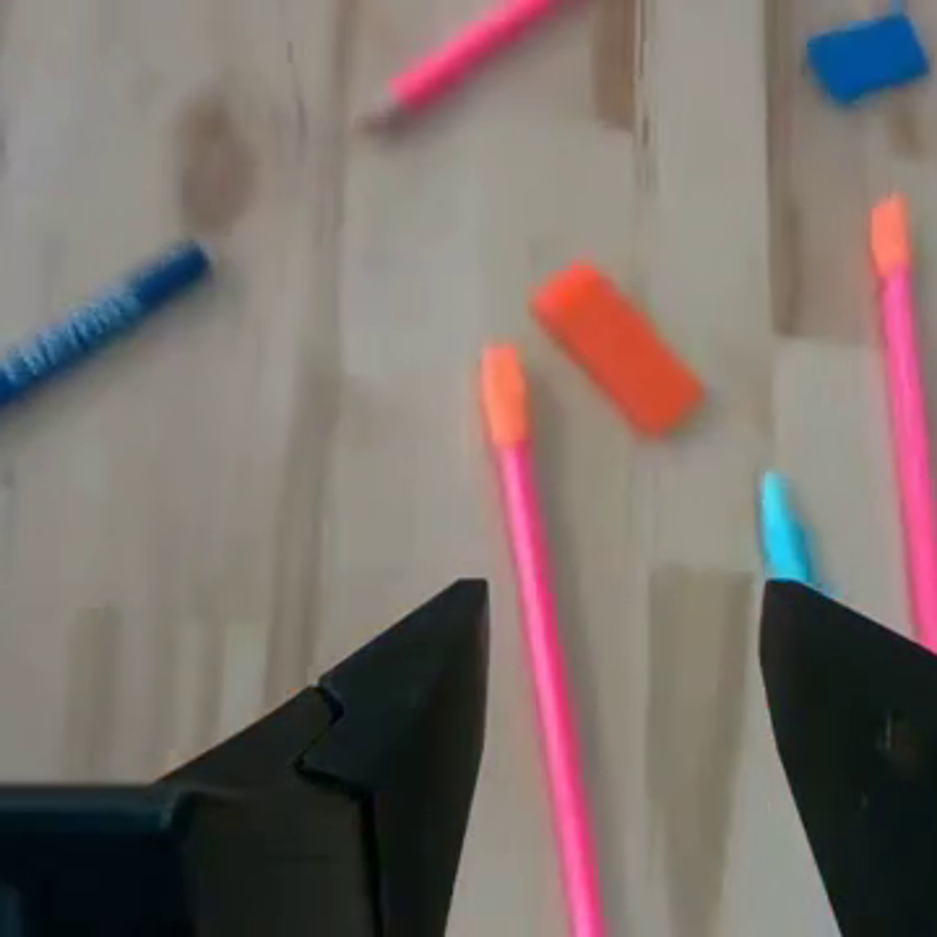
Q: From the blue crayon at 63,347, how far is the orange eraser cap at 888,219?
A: 237 mm
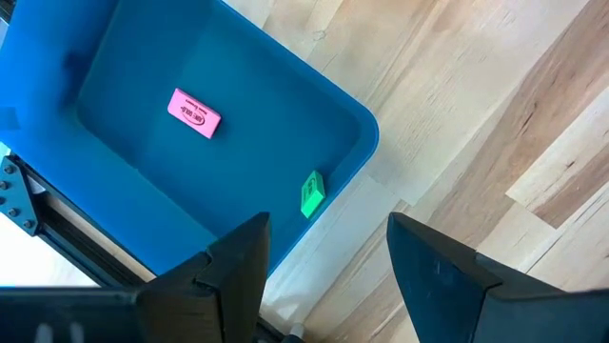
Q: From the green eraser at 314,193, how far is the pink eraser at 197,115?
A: 123 mm
